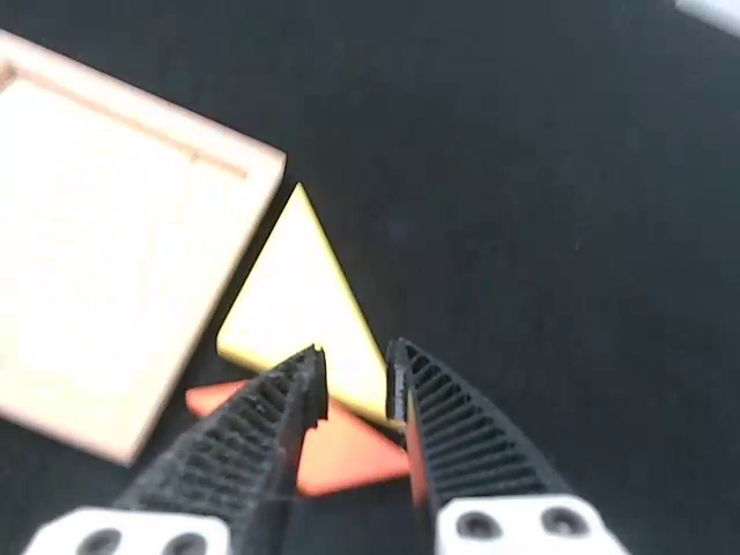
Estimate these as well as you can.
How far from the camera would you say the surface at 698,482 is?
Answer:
0.191 m
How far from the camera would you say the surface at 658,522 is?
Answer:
0.181 m
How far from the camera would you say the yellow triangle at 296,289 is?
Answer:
0.186 m
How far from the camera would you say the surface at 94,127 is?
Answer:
0.194 m
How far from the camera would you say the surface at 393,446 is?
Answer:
0.171 m
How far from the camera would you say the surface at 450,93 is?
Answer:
0.245 m
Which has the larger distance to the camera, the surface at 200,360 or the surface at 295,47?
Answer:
the surface at 295,47
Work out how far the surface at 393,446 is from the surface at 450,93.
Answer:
0.161 m
